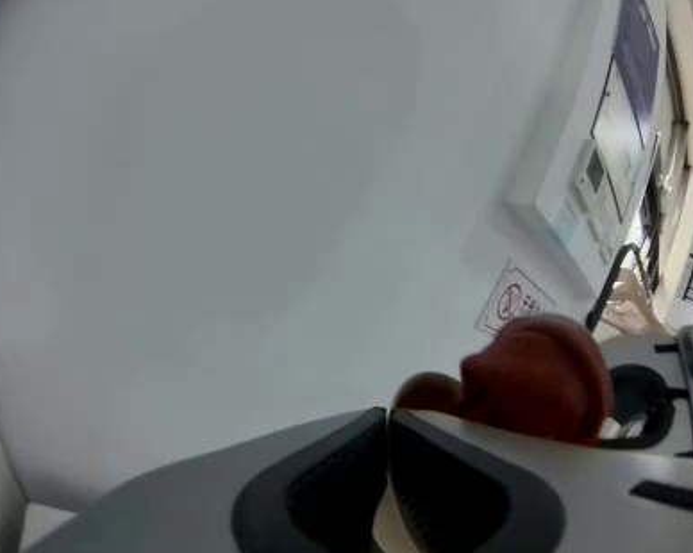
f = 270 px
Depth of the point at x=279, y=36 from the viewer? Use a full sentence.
The point at x=279, y=36 lies at roughly 0.171 metres from the camera.

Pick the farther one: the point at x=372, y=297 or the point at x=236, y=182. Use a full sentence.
Ranking the point at x=372, y=297 and the point at x=236, y=182 by depth, the farther comes out as the point at x=372, y=297.

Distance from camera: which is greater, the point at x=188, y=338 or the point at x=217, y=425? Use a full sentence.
Between the point at x=188, y=338 and the point at x=217, y=425, the object deeper in the scene is the point at x=217, y=425.

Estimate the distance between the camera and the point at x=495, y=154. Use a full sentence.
From where the picture was taken, the point at x=495, y=154 is about 0.293 metres away.

